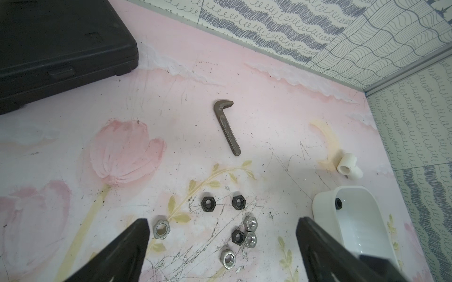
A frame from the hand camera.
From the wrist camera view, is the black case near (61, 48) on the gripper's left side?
Yes

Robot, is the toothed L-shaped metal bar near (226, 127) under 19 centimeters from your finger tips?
No

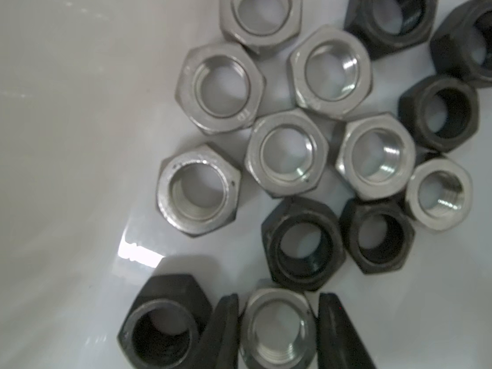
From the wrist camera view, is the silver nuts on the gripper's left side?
Yes

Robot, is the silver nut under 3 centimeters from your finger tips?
Yes

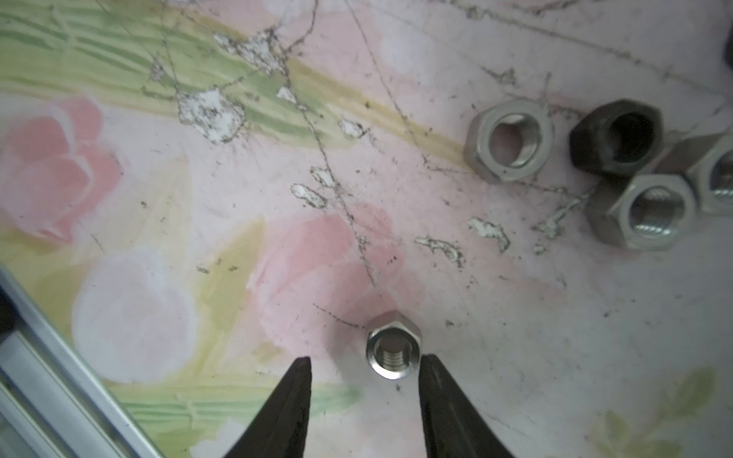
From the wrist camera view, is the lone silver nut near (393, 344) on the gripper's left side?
No

